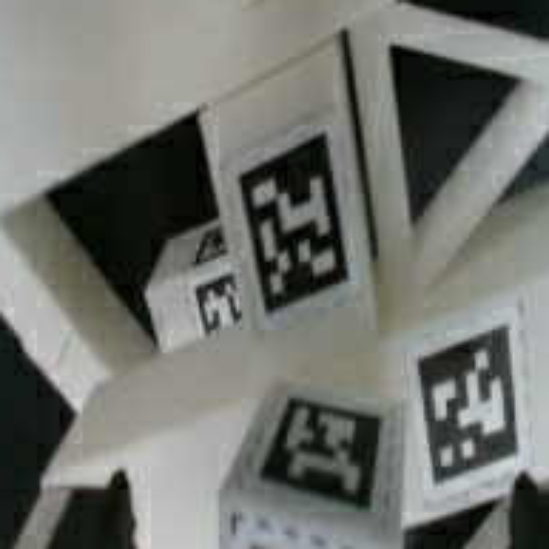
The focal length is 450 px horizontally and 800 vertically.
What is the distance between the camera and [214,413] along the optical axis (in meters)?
0.118

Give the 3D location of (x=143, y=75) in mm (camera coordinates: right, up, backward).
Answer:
(-29, 24, -100)

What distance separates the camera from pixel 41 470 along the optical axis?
0.244 m

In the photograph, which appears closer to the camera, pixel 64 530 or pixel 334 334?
pixel 64 530

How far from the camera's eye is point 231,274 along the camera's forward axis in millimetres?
174

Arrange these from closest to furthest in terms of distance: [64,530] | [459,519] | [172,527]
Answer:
[64,530]
[172,527]
[459,519]

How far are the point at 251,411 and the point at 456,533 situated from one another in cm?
16.3

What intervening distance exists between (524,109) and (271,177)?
5.8 cm

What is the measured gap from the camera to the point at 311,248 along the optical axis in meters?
0.102

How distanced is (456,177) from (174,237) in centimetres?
13.3

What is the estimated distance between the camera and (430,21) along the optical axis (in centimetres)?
9.8

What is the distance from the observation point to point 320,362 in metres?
0.108

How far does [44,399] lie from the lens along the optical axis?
0.235 metres

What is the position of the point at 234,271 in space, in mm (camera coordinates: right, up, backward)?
(-9, 0, -106)

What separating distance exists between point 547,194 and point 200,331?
123 mm

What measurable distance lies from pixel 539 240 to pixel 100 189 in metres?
0.177

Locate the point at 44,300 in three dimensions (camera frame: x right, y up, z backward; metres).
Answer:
(-0.089, -0.006, -0.179)

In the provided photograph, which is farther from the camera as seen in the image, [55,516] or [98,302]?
[98,302]

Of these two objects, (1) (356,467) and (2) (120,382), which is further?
(2) (120,382)

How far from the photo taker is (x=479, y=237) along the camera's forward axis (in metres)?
0.112

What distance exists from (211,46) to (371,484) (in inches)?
2.34

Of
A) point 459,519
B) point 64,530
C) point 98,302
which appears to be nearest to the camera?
point 64,530

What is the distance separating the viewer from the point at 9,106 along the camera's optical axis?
107mm
